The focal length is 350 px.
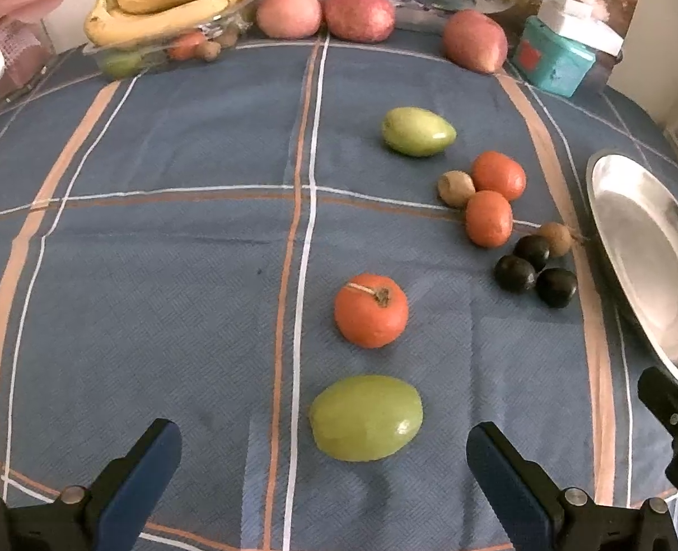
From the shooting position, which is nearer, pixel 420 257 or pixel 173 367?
pixel 173 367

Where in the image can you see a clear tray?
[147, 54]

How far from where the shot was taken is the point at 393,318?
161mm

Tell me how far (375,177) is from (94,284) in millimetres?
201

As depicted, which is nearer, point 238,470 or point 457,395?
point 238,470

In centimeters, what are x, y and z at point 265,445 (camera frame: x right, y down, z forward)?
(-3.6, 8.3, 15.1)

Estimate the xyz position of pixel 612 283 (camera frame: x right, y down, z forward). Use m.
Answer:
(0.209, -0.002, 0.202)

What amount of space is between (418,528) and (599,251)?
0.241 meters

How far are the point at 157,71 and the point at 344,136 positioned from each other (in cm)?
24.0

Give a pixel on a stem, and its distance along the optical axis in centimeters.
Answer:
[382,297], 16.1 centimeters

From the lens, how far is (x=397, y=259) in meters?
0.203

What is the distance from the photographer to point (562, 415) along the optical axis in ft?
0.547

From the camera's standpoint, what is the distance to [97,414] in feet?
0.482

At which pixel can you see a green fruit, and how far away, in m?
(366, 417), 0.135 m

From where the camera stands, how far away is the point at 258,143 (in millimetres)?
239

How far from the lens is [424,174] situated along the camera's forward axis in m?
0.236

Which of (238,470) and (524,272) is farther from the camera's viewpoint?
(524,272)

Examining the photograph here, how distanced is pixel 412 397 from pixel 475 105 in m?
0.276

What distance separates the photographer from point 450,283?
0.199 metres

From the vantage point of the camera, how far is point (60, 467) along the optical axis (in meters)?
0.128
